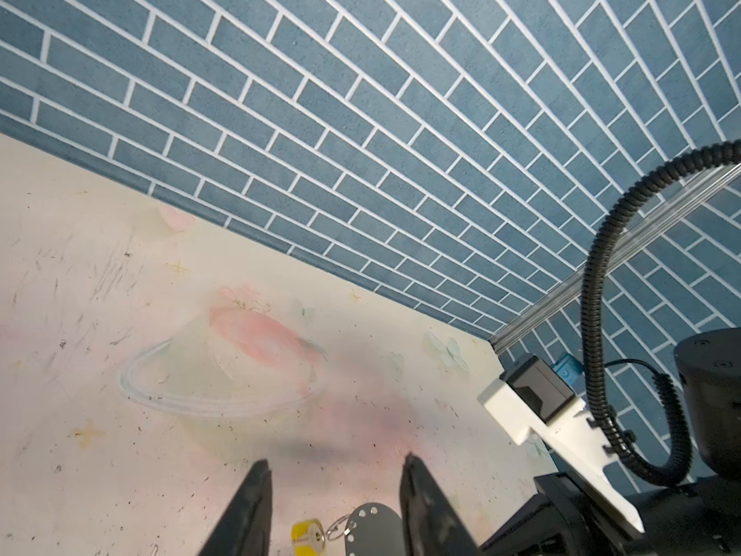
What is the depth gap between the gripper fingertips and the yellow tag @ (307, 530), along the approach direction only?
148mm
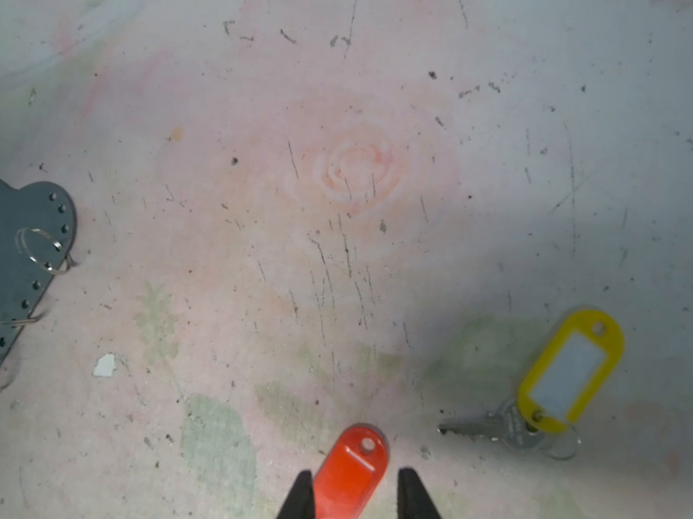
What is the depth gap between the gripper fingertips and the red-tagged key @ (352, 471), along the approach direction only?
34mm
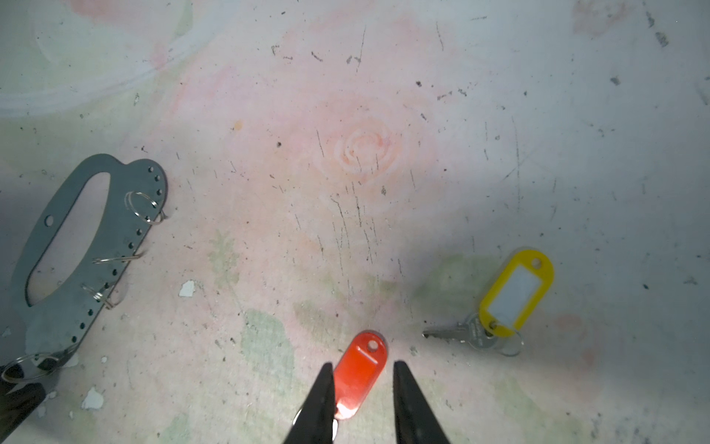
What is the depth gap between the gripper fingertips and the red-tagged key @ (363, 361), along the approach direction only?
35mm
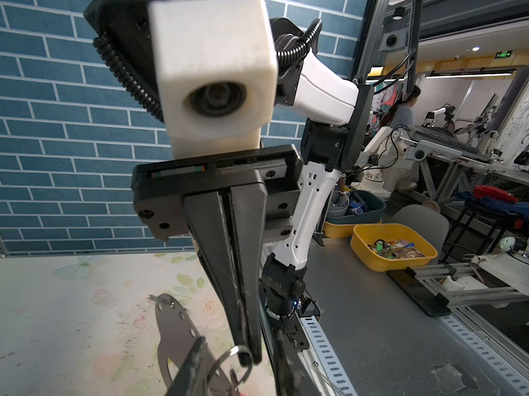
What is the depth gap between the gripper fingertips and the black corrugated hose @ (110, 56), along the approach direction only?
72mm
